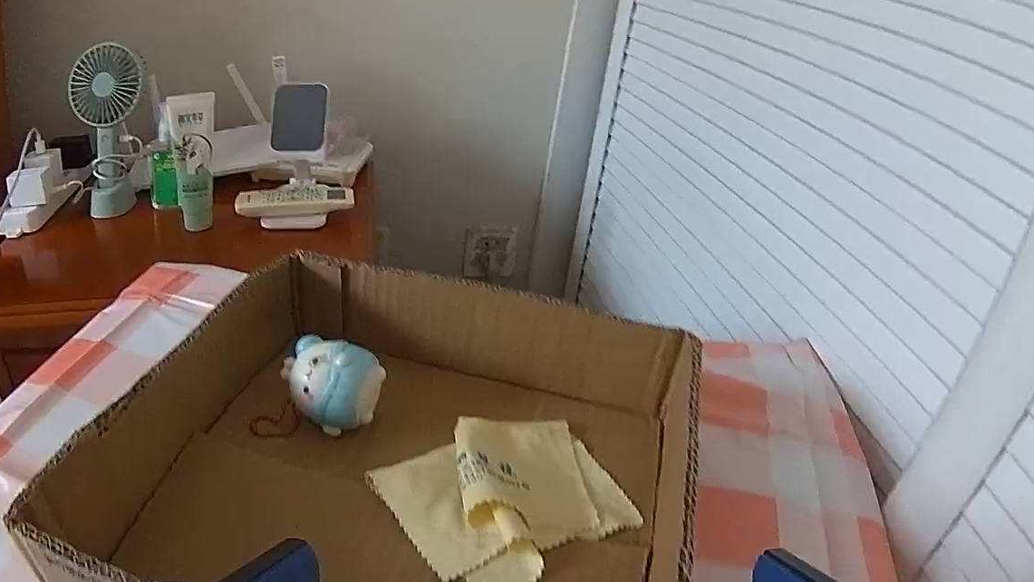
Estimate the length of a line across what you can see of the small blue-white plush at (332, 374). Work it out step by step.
Real span ≈ 4.6 cm
Edge pixels: (316, 425), (343, 340)
Span in pixels = sqrt((343 - 316)^2 + (425 - 340)^2) = 89 px
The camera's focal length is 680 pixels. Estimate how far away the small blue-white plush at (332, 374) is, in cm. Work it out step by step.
Depth = focal length * real span / span in pixels = 680 * 4.6 / 89 = 35.1 cm
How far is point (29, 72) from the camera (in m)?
0.697
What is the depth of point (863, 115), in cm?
43.8
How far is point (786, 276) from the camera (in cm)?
55.9
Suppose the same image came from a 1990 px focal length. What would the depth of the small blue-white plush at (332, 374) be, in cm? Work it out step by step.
Depth = focal length * real span / span in pixels = 1990 * 4.6 / 89 = 102.9 cm
